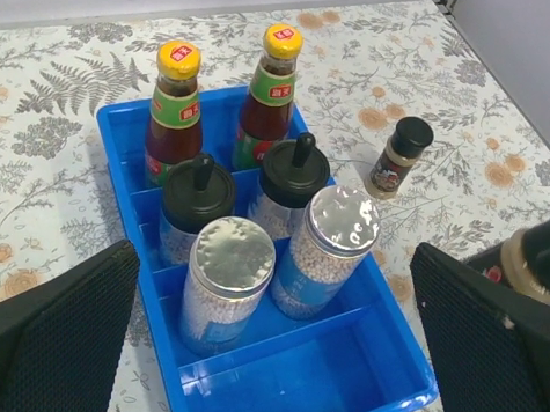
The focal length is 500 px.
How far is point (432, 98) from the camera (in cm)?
71.5
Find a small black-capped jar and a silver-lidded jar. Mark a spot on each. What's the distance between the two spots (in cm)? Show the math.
Small black-capped jar: at (197, 189), depth: about 40.4 cm
Silver-lidded jar: at (334, 238), depth: about 36.2 cm
Gap across the image: about 11.2 cm
Depth gap = 40.4 - 36.2 = 4.2 cm
Straight-line distance = sqrt(gap across the image^2 + depth gap^2) = sqrt(11.2^2 + 4.2^2) = 12.0 cm
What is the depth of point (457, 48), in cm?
80.0
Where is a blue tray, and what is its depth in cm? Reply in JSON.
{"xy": [320, 377], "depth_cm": 45.5}
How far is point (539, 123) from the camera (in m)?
0.80
